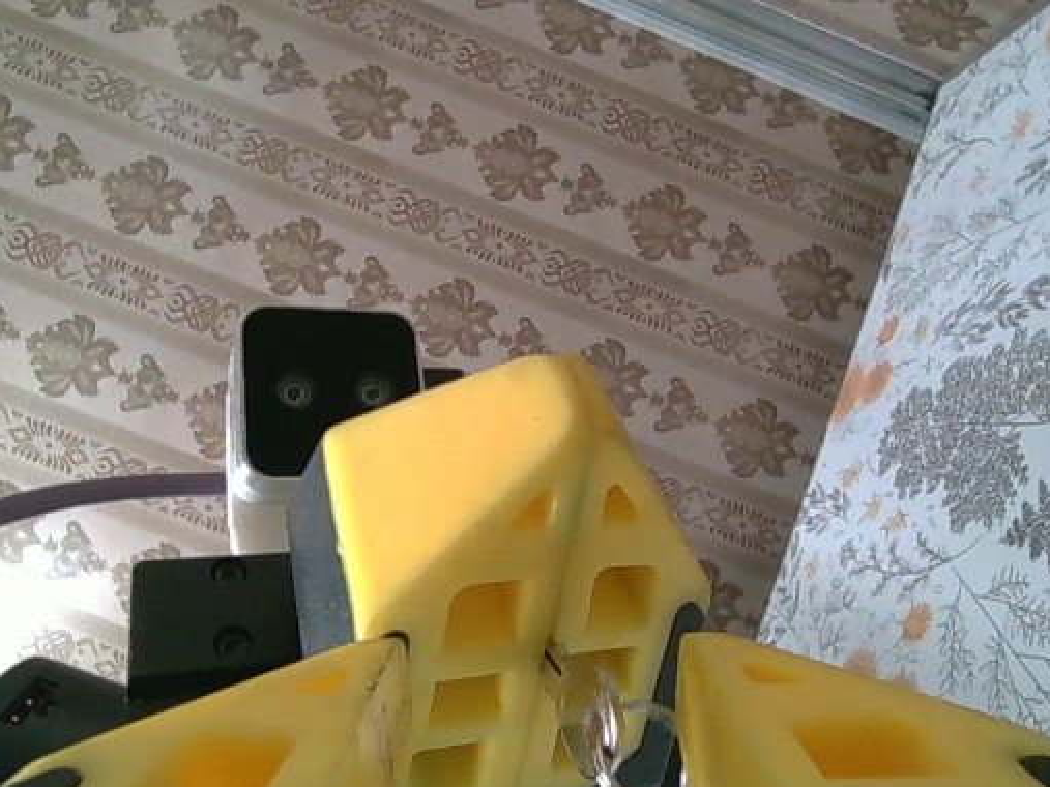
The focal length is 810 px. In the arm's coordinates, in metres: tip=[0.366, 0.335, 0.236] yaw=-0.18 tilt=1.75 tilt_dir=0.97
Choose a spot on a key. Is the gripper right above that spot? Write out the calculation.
Key: pixel (580, 703)
Spot straight below the gripper: (544, 672)
Gap right in the picture ≈ -0.006 m, after correcting for the viewing angle (in raw pixels, the point is right of the landing spot)
Gap up in the picture ≈ 0.011 m, after correcting for the viewing angle (in raw pixels, the point is below the landing spot)
Picture right, in the arm's axes = (cos(yaw), sin(yaw)) = (cos(-0.18), sin(-0.18)) = (0.984, -0.179)
Picture up, in the arm's axes = (-sin(yaw), cos(yaw)) = (0.179, 0.984)
Move = gap right × picture right + gap up × picture up = -0.006 × (0.984, -0.179) + 0.011 × (0.179, 0.984) = (-0.004, 0.012) m
Goal = tip + move = (0.366, 0.335) + (-0.004, 0.012) = (0.362, 0.347) m
Distance to move = √((-0.004)² + 0.012²) = 0.013 m
Lined up (within 0.02 m)? 0.013 < 0.02, so yes
